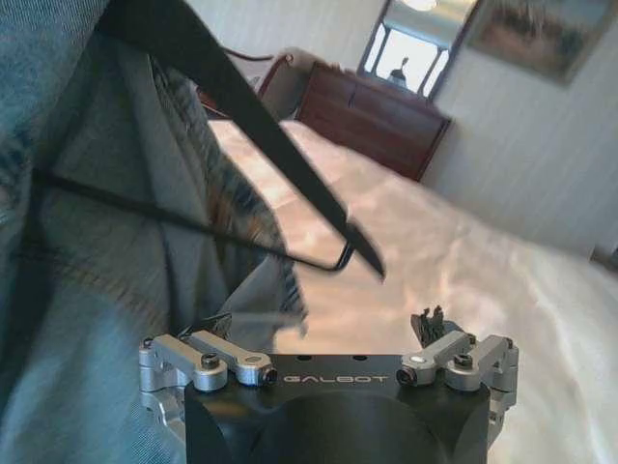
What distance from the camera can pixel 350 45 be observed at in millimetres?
3248

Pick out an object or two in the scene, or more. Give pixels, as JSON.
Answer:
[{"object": "denim", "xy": [86, 272]}]

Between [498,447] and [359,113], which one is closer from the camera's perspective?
[498,447]

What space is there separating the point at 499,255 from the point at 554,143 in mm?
2302

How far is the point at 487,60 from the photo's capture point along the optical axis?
2894 millimetres

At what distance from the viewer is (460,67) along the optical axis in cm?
297.8

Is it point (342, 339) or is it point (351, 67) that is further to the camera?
point (351, 67)

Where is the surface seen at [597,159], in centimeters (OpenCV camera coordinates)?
(219.5, -55.5, 279.9)

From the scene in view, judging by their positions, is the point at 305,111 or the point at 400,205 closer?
the point at 400,205

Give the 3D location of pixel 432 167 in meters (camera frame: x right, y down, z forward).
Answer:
(1.105, -0.574, 3.260)

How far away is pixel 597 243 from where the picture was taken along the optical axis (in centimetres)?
289.5

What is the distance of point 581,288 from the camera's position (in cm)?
95.1

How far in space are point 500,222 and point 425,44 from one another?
1585 mm

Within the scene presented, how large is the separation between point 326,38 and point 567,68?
1885 mm

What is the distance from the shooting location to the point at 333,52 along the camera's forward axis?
331.7 cm

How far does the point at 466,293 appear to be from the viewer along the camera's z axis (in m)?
0.759

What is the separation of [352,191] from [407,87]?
8.102 feet

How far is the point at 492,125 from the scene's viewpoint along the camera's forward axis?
3001 millimetres
